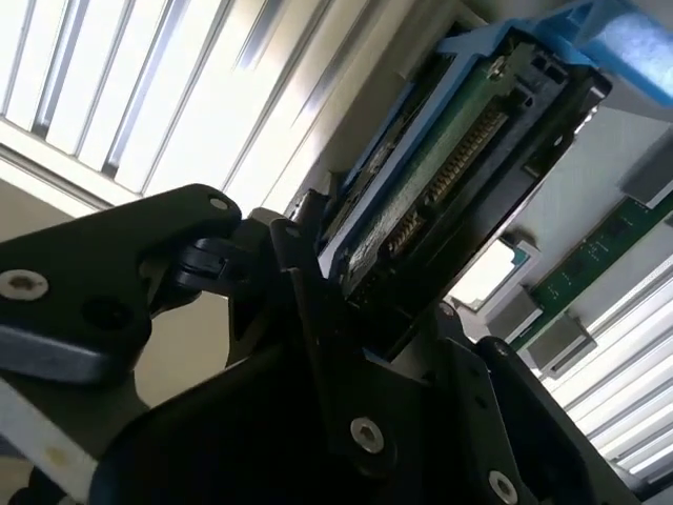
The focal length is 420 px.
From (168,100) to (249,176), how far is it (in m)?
0.06

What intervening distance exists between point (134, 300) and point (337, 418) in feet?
0.13

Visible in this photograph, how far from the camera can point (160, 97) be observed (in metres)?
0.23

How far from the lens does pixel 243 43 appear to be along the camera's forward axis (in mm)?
211

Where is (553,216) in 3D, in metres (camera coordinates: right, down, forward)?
(0.124, -0.020, 0.235)

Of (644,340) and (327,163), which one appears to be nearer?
(327,163)

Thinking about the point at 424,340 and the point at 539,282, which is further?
the point at 539,282

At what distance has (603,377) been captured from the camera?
11.80 inches

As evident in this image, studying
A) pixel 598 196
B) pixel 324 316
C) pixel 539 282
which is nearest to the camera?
pixel 324 316

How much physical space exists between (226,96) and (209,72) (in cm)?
1.4

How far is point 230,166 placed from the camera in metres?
0.24

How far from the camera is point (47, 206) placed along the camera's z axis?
0.868 ft

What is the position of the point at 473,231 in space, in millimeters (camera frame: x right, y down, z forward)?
(35, -5, 104)

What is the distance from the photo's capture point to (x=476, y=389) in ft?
0.29

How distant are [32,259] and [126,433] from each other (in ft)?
0.11

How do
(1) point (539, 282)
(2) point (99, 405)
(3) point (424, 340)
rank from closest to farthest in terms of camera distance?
1. (2) point (99, 405)
2. (3) point (424, 340)
3. (1) point (539, 282)

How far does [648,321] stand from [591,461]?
0.812 ft

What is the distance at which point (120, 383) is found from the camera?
6.5 cm

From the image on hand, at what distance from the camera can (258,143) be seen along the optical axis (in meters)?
0.24

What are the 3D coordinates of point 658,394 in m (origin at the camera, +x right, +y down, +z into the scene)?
(0.240, 0.106, 0.305)

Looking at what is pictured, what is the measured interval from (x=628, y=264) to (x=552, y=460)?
8.45 inches

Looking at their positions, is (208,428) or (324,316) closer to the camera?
(208,428)

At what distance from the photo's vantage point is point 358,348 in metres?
0.09
